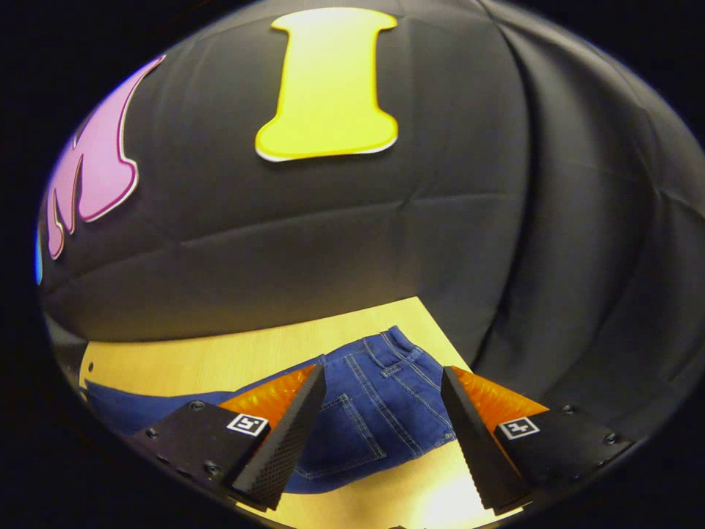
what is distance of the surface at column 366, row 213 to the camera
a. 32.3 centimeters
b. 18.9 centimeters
a

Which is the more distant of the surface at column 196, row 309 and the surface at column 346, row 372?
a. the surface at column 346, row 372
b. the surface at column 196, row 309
b

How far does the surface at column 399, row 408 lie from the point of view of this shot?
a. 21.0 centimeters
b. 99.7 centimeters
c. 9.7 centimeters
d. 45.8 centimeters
a

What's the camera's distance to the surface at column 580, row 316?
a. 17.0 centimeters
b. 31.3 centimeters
b

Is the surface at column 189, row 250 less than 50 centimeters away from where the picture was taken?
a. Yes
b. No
a

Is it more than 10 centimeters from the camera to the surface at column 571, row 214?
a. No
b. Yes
b

